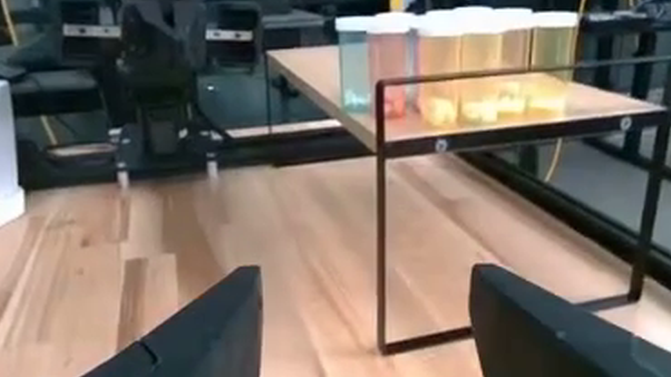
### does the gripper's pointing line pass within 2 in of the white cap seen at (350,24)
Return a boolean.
True

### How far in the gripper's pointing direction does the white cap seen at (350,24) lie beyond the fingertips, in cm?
30

